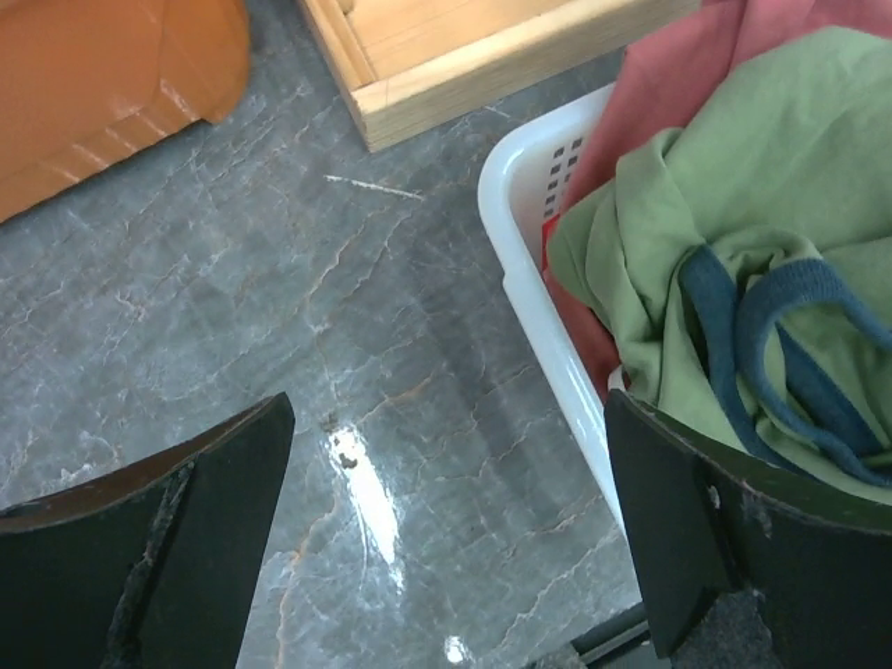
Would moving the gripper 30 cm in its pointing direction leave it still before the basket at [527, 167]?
no
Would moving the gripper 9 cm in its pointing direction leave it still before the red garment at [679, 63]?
yes
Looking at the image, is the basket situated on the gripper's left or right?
right
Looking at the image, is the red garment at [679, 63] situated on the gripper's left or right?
right
